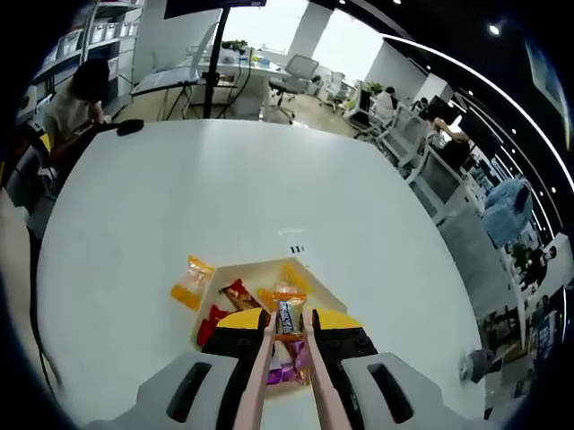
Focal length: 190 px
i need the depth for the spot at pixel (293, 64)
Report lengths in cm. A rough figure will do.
201 cm
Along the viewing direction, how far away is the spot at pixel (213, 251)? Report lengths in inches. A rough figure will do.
11 in
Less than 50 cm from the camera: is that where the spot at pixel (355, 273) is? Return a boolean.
true
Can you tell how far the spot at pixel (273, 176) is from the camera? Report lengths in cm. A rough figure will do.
43 cm
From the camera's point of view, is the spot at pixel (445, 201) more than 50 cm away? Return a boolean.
true
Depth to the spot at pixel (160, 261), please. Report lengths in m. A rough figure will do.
0.24 m
